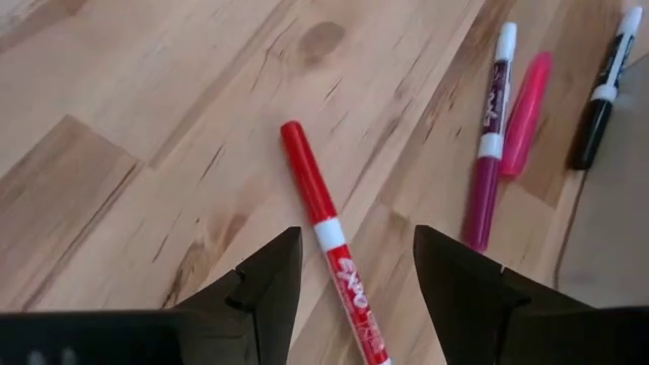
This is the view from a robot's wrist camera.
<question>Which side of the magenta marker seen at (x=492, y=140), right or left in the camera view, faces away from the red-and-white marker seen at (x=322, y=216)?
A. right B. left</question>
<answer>A.</answer>
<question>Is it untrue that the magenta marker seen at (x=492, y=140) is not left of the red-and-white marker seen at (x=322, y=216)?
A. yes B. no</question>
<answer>B.</answer>
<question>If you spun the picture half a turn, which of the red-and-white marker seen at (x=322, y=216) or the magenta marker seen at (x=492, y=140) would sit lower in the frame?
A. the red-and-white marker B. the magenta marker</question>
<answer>B.</answer>
